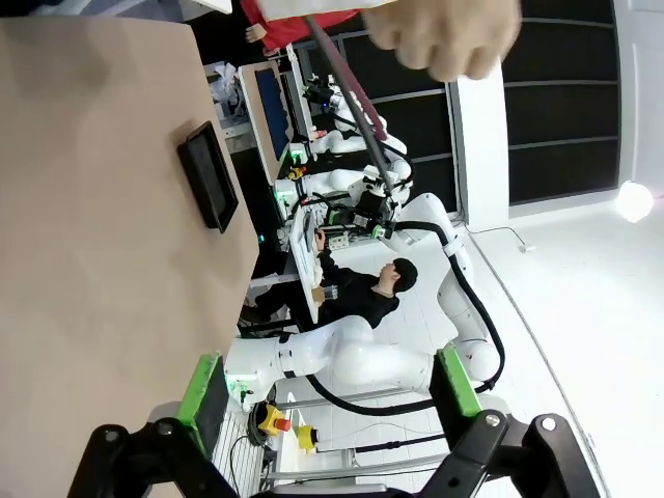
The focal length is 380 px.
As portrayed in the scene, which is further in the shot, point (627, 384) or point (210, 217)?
point (627, 384)

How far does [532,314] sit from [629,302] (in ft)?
3.836

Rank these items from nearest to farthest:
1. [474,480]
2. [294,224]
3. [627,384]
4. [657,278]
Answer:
[474,480] → [294,224] → [627,384] → [657,278]

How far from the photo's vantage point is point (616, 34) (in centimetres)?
342.2

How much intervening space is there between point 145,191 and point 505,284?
4049 mm

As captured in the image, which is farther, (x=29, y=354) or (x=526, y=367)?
(x=526, y=367)

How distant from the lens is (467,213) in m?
4.815

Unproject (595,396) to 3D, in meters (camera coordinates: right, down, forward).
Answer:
(2.172, 1.172, 2.404)

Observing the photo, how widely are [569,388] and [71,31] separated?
3.497m

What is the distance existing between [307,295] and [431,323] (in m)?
2.059

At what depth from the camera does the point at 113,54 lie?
402mm

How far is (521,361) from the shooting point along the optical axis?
2969 millimetres

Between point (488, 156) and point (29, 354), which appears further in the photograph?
point (488, 156)

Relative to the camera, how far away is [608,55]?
3623 millimetres

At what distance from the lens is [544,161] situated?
14.984ft

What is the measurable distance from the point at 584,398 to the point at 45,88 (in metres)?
3.468

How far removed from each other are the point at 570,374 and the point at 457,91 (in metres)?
3.274

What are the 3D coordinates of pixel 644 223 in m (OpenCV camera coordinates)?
(4.395, -0.437, 3.951)

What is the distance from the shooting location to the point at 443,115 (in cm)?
440.5

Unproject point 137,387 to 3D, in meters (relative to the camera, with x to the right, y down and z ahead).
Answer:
(-0.223, 0.153, 0.374)

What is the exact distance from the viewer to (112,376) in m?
0.336

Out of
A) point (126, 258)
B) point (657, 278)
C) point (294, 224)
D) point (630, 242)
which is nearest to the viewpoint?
point (126, 258)

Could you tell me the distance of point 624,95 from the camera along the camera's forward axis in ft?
12.632
